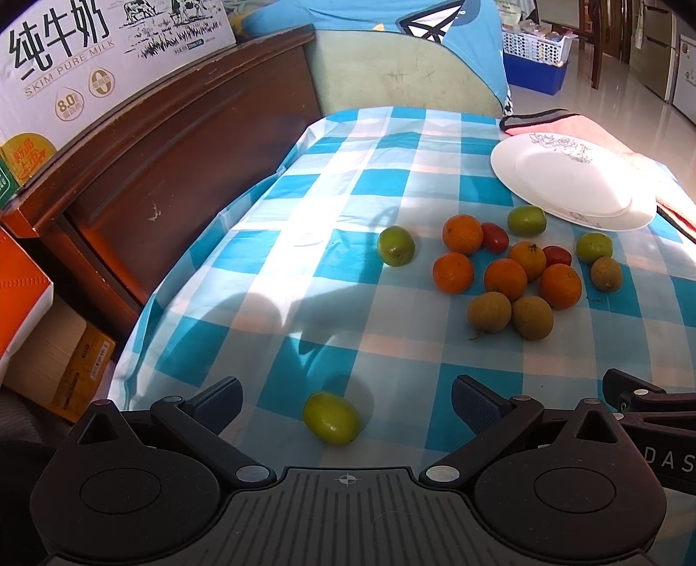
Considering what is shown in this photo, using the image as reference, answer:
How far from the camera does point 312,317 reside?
0.800 ft

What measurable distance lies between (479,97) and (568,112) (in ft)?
0.478

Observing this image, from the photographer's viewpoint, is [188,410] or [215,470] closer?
[215,470]

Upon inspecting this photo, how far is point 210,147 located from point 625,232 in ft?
1.440

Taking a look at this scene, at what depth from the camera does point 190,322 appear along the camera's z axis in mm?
264

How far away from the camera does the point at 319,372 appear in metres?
0.215

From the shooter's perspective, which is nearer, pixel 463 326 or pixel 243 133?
pixel 463 326

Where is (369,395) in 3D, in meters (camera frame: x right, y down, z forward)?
(0.013, 0.060, 0.199)

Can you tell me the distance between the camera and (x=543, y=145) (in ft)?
1.071

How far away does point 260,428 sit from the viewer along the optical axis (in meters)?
0.196

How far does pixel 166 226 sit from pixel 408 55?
16.71 inches

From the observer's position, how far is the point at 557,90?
128.1 centimetres

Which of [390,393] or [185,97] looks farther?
[185,97]

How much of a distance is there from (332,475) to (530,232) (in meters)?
0.258

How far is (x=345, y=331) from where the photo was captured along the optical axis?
9.09 inches

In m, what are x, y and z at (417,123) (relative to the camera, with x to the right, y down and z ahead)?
(0.103, -0.268, 0.433)

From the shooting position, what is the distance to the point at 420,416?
18.4 cm

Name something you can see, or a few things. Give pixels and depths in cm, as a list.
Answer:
- green fruit [332,417]: 17.1 cm
